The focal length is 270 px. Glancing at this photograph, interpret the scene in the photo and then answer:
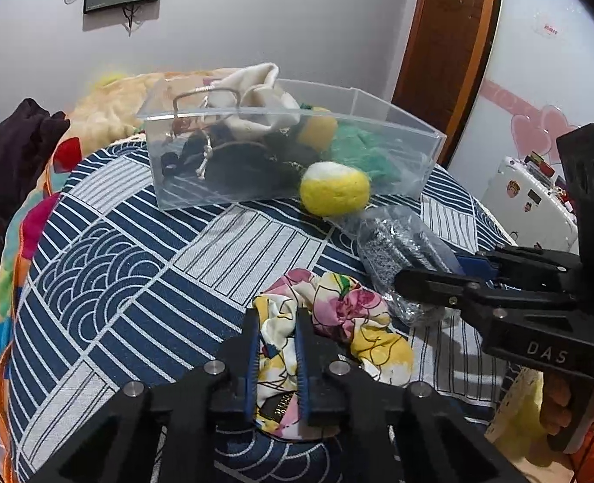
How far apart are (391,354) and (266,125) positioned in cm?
14.7

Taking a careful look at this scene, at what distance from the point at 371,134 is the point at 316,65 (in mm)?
1807

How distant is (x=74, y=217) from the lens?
0.152m

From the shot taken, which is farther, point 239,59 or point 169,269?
point 239,59

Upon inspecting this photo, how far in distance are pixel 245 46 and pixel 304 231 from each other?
5.239ft

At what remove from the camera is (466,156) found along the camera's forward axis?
3.675 feet

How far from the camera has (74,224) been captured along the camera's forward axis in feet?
0.481

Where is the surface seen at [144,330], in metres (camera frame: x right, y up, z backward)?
(-0.076, -0.044, -0.112)

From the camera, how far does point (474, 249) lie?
0.728 feet

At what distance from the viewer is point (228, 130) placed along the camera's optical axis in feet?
0.489

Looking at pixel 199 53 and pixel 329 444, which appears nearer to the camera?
pixel 329 444

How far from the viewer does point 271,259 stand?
0.163 m

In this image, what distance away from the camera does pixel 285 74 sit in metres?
1.521

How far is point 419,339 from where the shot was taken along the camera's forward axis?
138 mm

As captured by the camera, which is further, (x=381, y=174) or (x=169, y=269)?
(x=381, y=174)

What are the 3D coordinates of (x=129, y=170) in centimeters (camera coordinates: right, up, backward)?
(-15.4, 6.7, -20.5)

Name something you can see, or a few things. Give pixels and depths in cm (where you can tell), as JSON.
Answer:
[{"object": "clear bin", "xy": [391, 120]}, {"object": "worktop", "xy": [114, 247], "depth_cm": 14.2}, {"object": "floral scrunchie", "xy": [347, 312], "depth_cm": 12.2}, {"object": "yellow ball", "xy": [335, 188], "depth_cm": 16.9}]

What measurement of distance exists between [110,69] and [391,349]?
1597 mm
